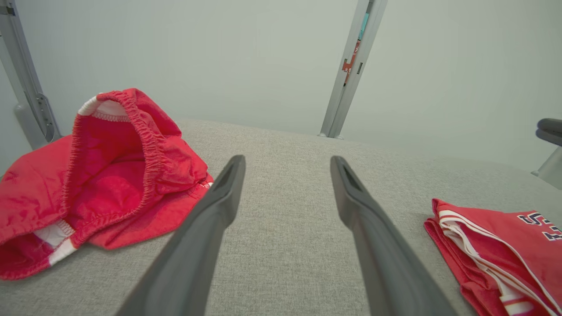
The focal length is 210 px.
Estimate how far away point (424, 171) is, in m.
0.404
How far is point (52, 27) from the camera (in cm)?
59.2
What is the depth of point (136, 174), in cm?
22.8
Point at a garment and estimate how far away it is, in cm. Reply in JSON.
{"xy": [106, 189], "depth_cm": 20.6}
